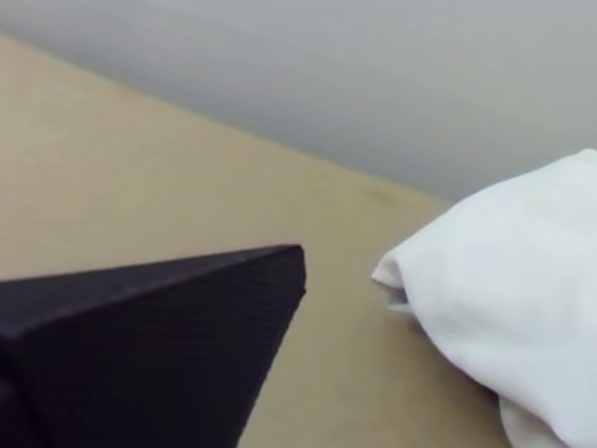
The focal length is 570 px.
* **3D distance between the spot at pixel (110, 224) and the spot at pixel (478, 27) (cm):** 40.3
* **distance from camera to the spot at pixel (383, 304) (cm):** 36.8
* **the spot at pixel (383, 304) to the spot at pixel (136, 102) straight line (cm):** 36.3
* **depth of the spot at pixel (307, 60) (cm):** 60.3
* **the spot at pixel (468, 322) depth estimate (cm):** 25.6
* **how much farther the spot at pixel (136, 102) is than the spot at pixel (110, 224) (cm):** 21.1
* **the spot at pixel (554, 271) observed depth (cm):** 23.9
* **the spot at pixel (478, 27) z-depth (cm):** 53.4
